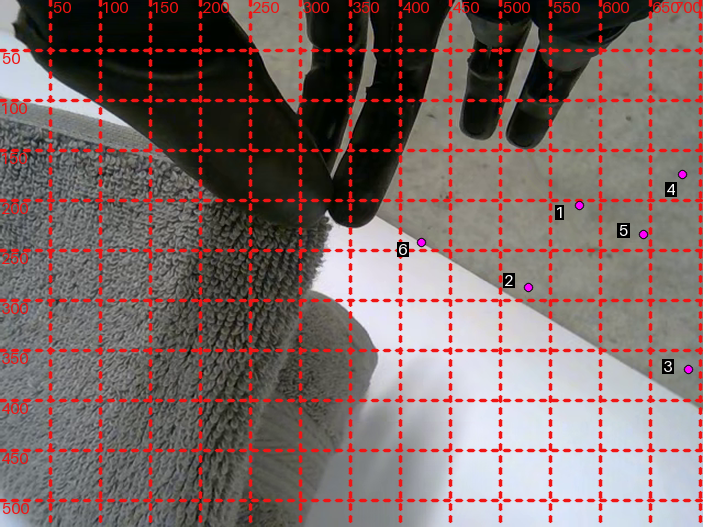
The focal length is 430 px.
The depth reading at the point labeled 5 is 52.6 centimetres.
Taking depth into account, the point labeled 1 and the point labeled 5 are 8.0 centimetres apart.
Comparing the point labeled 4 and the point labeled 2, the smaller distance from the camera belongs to the point labeled 4.
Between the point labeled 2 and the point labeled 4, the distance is 21.9 centimetres.
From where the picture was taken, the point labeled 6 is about 64.3 centimetres away.
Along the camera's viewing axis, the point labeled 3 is 53.1 centimetres out.
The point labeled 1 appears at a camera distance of 55.1 centimetres.
